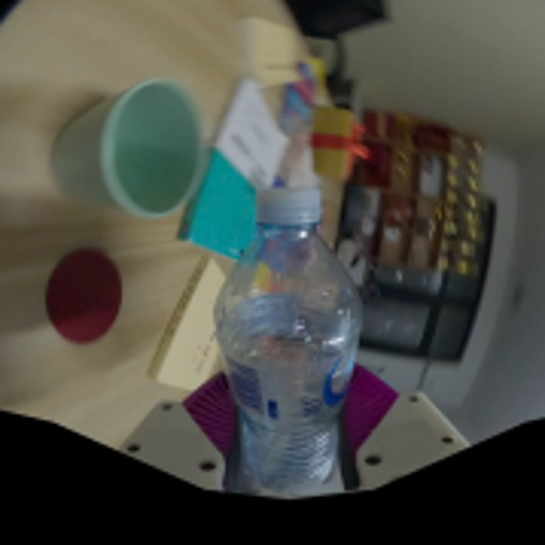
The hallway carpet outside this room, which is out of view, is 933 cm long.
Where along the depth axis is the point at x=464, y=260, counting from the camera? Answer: 265 centimetres.
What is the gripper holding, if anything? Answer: The gripper is holding a clear plastic bottle.
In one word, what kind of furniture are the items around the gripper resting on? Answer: Table
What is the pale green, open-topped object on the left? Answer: A cup
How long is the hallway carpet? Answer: 933 cm
